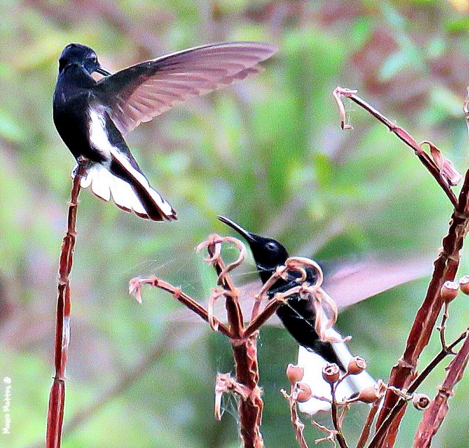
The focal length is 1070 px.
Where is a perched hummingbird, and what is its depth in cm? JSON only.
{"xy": [135, 105], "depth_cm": 52.6}
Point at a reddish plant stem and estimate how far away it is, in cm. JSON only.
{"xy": [398, 132], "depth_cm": 40.2}
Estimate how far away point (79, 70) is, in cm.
51.1
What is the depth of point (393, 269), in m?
0.481
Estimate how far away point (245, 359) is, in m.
0.406
